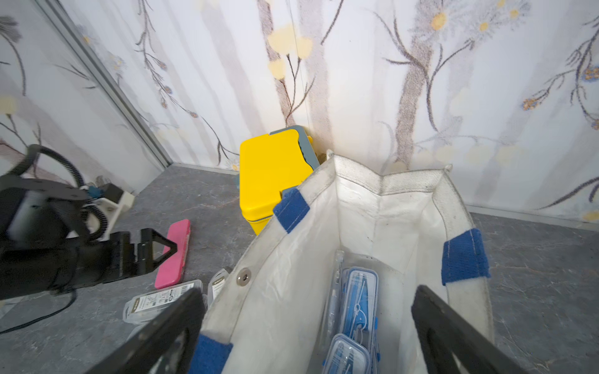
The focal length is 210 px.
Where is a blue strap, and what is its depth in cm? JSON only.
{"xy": [465, 257], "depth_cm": 16.9}
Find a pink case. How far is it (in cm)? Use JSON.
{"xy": [171, 268], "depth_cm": 46.1}
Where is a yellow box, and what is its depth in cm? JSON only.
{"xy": [275, 168], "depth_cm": 42.2}
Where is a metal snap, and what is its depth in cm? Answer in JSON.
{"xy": [244, 274], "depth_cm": 19.3}
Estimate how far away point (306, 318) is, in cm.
28.2
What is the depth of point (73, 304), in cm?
46.6
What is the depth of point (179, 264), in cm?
46.5
